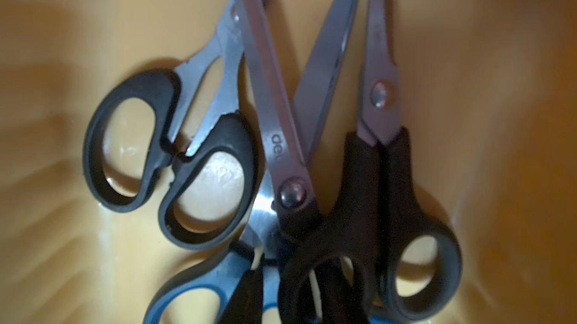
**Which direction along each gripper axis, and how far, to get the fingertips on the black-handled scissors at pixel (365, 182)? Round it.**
Shift 2 cm to the right, 4 cm up and 1 cm forward.

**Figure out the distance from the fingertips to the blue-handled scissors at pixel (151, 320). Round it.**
About 6 cm straight-line.

